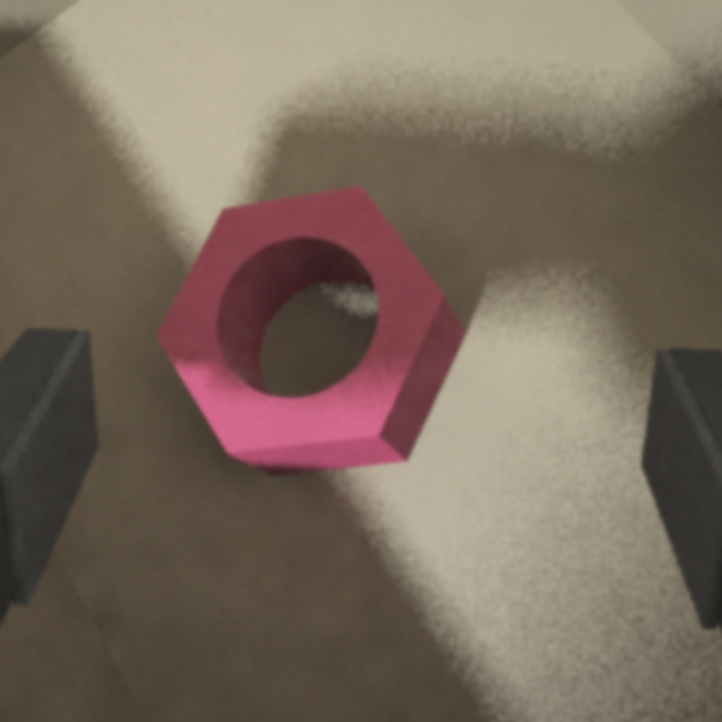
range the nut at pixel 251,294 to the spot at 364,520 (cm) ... 3.9
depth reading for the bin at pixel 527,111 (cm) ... 19.2
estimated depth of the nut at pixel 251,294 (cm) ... 18.2
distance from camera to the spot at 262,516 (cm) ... 18.5
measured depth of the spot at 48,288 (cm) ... 20.5
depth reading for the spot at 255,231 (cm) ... 17.5
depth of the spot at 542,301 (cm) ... 18.3
